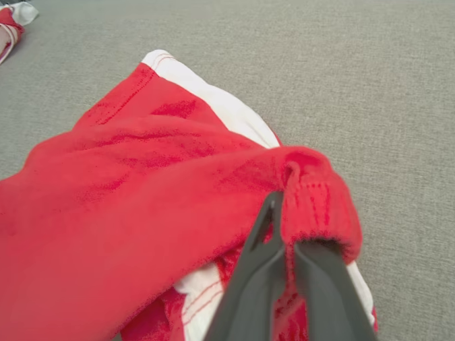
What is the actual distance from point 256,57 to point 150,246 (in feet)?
0.634

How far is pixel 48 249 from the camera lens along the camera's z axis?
0.226 meters

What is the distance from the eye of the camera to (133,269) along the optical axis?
0.177 meters

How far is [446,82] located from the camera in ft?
0.731

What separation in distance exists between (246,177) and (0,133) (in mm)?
295

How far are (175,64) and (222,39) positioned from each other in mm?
57

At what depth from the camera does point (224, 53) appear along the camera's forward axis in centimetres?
30.8

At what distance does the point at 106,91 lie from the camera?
1.077 feet

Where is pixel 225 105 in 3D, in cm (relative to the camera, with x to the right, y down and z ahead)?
(-0.1, -4.6, 24.0)

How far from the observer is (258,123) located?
226mm

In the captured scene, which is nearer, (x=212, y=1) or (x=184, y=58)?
(x=184, y=58)

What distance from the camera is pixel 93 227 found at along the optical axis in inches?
8.34

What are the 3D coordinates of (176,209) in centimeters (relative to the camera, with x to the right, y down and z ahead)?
(-2.6, 2.1, 17.9)

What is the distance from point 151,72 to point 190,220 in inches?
6.93

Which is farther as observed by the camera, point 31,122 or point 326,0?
point 31,122

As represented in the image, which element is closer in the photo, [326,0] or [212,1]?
[326,0]

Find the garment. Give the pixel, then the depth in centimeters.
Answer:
[115,223], 20.2 centimeters

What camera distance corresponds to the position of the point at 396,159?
0.206m
